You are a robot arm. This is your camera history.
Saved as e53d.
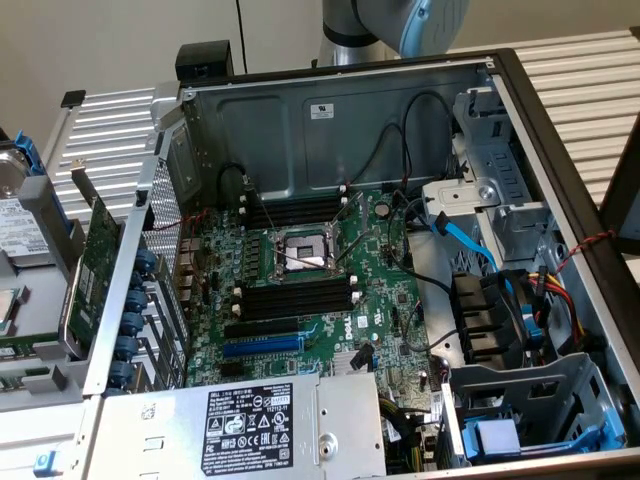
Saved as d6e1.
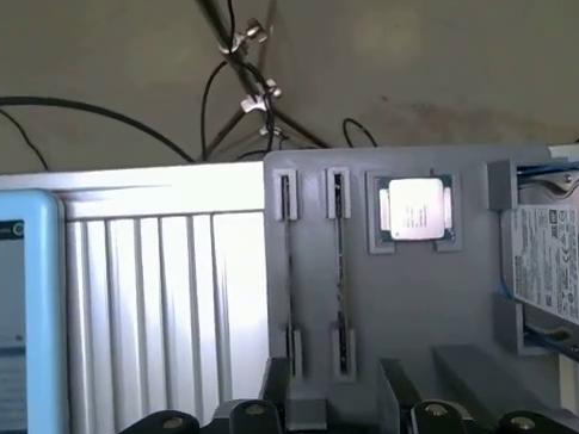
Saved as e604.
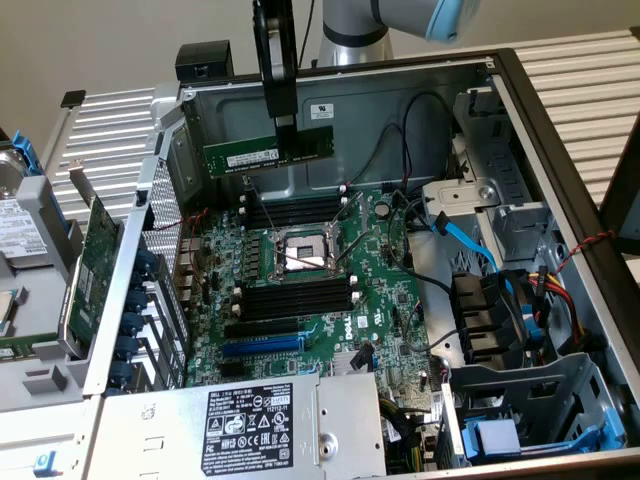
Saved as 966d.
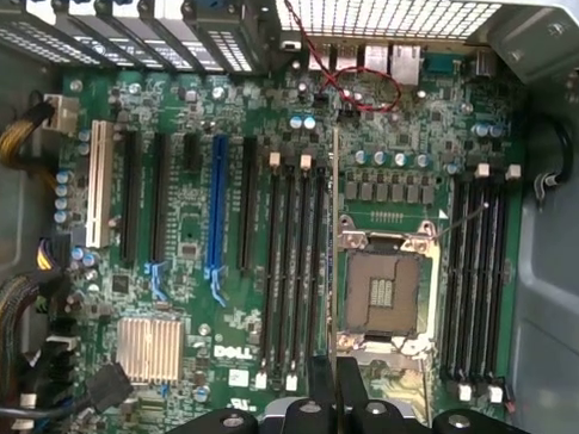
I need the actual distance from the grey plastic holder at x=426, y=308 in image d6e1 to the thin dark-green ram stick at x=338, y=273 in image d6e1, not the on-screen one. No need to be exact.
7cm or so.

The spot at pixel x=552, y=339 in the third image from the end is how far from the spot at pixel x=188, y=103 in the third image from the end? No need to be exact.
Close to 106cm.

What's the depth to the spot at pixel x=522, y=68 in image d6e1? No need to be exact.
117cm or so.

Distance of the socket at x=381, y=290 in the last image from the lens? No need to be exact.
The socket at x=381, y=290 in the last image sits about 33cm away.

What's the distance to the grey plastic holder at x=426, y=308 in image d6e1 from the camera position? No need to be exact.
34cm, roughly.

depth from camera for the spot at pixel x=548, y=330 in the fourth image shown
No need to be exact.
The depth is 28cm.

